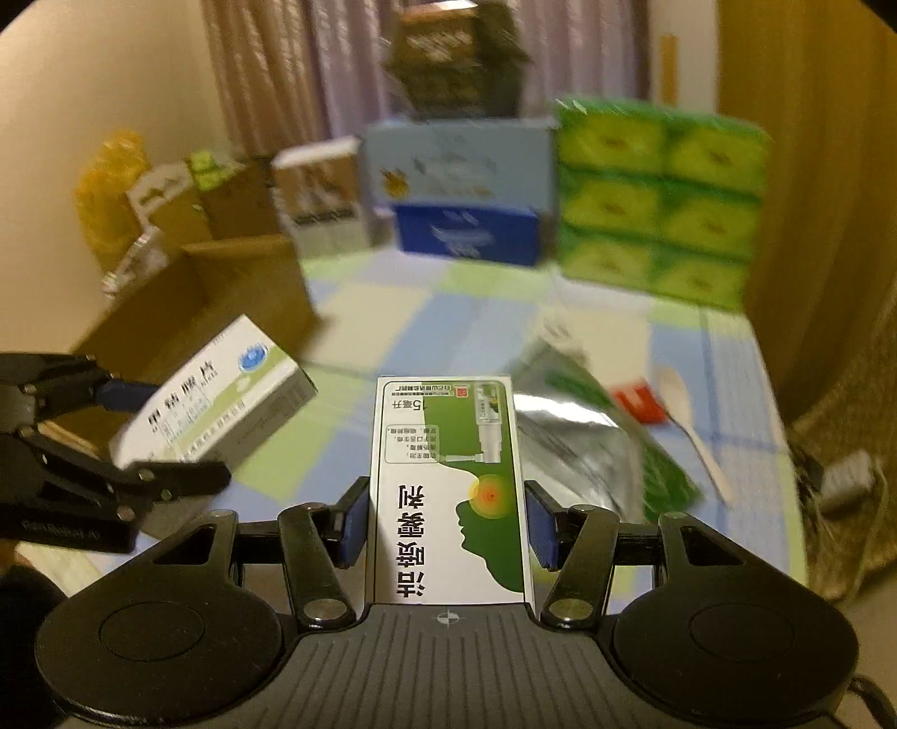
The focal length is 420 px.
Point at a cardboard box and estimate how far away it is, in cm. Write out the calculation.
Pixel: (447, 479)
Opposite edges: (370, 491), (523, 490)
Size in pixels = sqrt((523 - 370)**2 + (491 - 490)**2) = 153 px
Physical size ~ 4.8 cm
Depth = focal length * physical size / size in pixels = 420 * 4.8 / 153 = 13.2 cm
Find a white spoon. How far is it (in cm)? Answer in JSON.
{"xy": [671, 386], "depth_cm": 37.8}
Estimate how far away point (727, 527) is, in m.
0.279
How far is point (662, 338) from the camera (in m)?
0.452
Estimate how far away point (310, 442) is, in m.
0.395
